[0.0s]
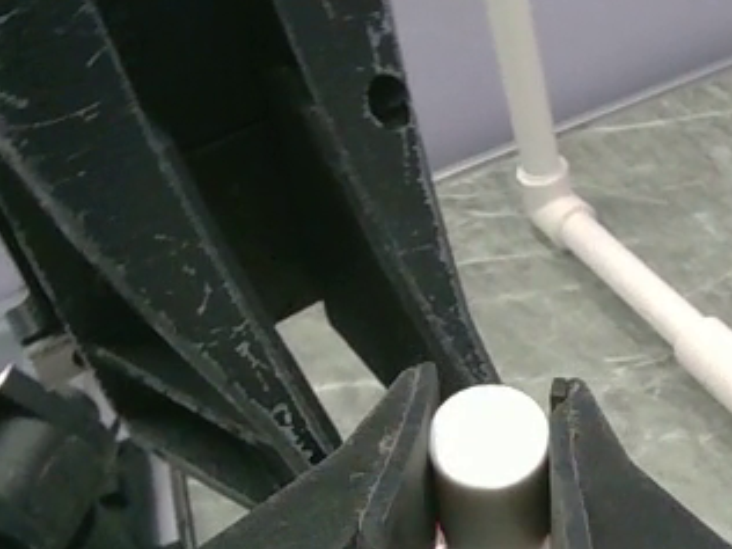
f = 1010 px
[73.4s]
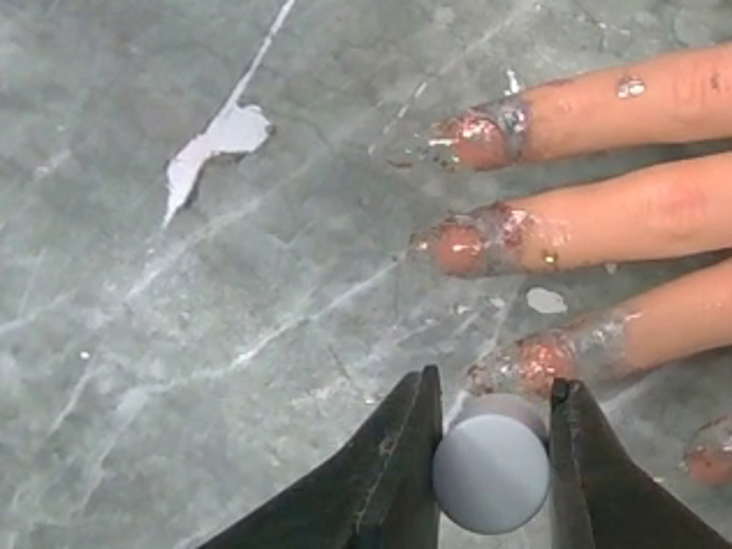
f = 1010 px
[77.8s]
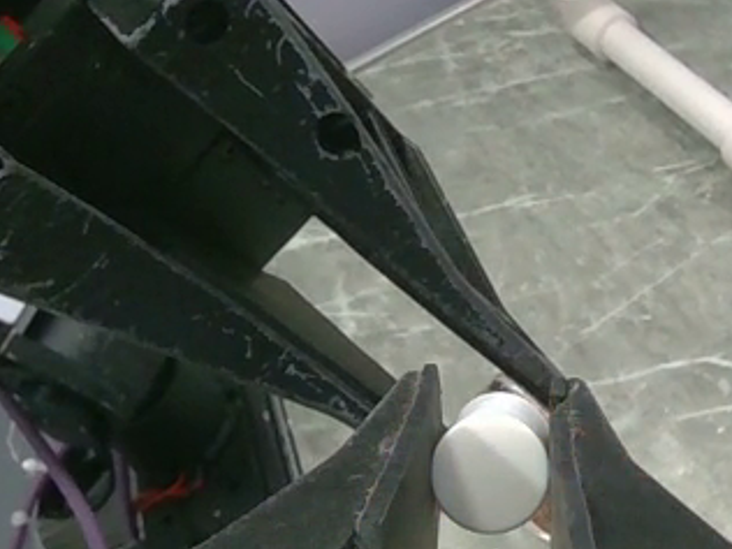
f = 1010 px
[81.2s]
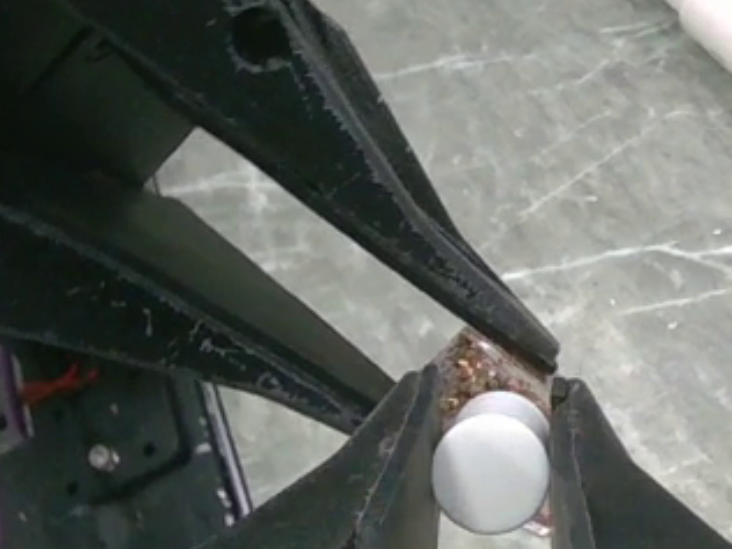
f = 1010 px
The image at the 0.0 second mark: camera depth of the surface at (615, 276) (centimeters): 59.1
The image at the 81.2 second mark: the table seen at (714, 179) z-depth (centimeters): 45.3
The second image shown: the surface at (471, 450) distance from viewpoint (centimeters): 13.5
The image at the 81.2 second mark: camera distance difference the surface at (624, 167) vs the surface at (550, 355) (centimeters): 30.0
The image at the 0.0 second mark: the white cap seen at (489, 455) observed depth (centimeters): 10.7
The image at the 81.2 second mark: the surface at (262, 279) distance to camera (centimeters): 18.6
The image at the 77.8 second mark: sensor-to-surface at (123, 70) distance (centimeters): 17.7
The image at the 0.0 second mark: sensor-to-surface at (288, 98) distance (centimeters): 16.9
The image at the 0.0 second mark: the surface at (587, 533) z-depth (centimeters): 8.4
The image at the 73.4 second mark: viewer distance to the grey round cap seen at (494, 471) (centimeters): 13.5
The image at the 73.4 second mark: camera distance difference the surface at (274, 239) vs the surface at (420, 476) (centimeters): 11.8
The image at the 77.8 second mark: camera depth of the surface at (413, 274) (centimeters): 19.6
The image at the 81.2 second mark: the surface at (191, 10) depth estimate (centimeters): 12.6
